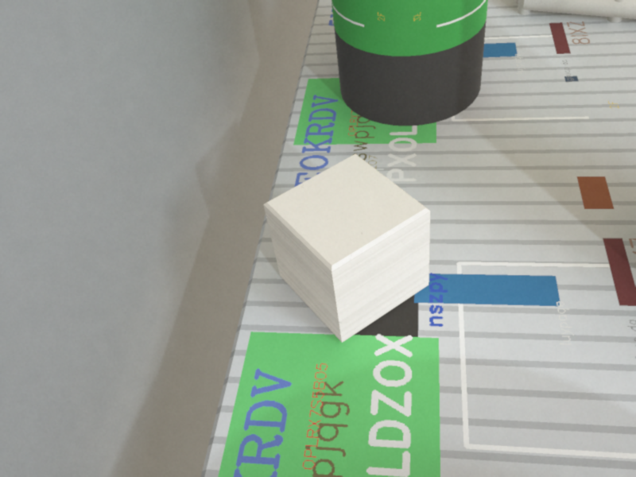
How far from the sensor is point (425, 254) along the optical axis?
24.1 centimetres

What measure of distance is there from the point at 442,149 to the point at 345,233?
11.3cm

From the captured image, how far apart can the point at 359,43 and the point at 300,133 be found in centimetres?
5.6

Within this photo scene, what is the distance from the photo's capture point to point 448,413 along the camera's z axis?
219mm

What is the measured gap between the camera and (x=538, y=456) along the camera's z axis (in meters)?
0.205

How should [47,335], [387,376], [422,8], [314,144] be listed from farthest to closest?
1. [314,144]
2. [422,8]
3. [387,376]
4. [47,335]

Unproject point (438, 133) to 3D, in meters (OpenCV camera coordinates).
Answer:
(0.060, -0.052, 0.323)

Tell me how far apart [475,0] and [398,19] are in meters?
0.037

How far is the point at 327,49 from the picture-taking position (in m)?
0.390

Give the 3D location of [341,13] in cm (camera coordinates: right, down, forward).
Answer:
(1.1, -10.6, 30.6)

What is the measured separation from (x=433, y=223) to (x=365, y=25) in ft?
0.319

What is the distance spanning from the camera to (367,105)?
33.0 cm

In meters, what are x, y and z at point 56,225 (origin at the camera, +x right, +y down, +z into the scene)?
(-0.084, -0.004, 0.208)

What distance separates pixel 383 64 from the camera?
1.009 ft

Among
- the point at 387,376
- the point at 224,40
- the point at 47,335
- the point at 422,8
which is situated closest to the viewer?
the point at 47,335

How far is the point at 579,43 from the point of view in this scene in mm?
364

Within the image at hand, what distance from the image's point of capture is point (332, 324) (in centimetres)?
24.0

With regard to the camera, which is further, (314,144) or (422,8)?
(314,144)

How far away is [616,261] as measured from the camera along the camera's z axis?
25.5cm

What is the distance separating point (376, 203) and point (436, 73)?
0.354 feet

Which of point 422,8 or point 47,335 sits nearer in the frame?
point 47,335

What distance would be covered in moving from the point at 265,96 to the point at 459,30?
0.688 feet
